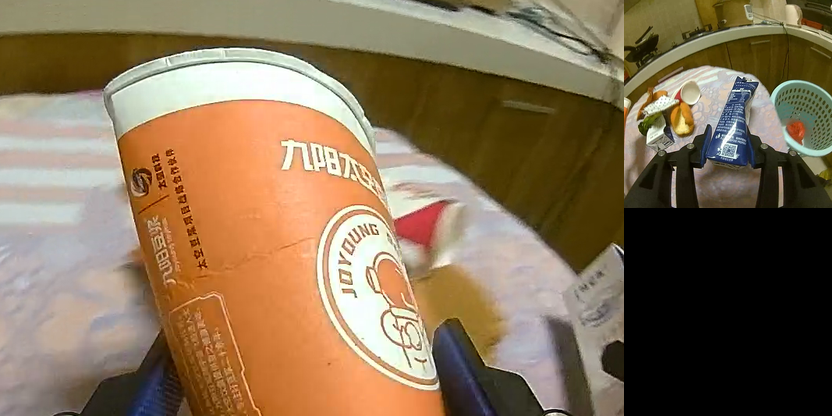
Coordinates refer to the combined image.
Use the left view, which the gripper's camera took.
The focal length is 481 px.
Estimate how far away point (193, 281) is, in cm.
9.2
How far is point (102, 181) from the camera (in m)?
0.294
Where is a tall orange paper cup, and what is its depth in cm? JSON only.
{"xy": [284, 289], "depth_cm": 8.8}
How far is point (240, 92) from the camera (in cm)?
10.0
